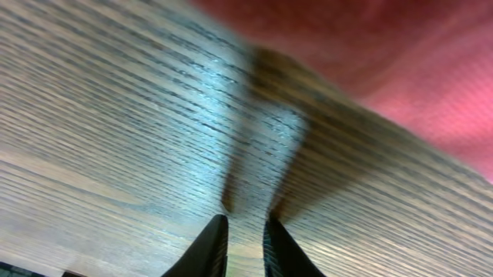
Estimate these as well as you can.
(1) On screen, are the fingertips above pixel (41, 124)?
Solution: no
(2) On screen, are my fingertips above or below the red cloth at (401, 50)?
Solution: below
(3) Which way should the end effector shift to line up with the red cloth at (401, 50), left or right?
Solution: right
